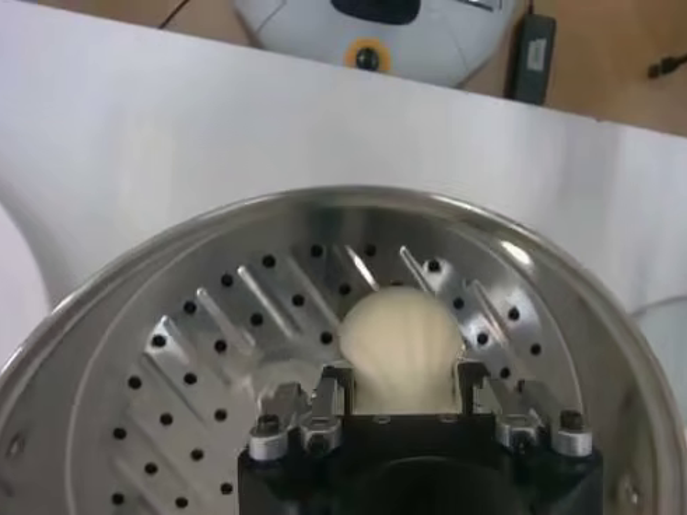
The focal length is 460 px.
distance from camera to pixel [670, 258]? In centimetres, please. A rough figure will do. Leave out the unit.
42
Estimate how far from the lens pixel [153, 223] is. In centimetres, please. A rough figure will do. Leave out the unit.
38
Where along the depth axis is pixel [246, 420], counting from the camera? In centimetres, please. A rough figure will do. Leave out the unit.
25
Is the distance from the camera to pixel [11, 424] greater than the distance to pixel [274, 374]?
no
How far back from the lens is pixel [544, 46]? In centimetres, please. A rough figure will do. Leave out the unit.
106
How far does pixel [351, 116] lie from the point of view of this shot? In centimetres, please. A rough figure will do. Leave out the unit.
39
